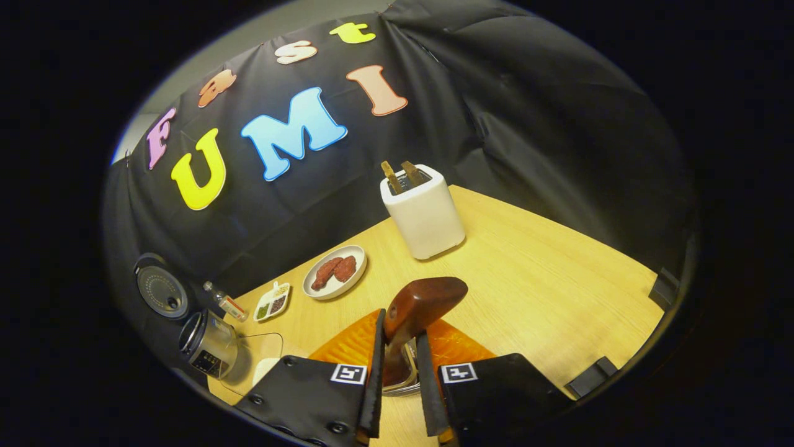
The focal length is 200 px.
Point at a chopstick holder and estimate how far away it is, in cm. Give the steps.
Pixel: (424, 215)
Edge pixels: (392, 218), (450, 195)
Apparent size = sqrt((450 - 392)^2 + (218 - 195)^2) = 62 px
Actual size: about 11.5 cm
Depth = focal length * actual size / apparent size = 200 * 11.5 / 62 = 37.1 cm
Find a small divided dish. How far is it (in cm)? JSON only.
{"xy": [273, 302], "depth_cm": 50.0}
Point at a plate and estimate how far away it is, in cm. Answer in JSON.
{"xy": [334, 272], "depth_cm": 50.5}
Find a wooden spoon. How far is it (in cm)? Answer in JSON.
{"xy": [421, 308], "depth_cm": 8.1}
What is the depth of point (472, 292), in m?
0.30
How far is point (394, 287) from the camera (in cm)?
38.8
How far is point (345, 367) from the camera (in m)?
0.07
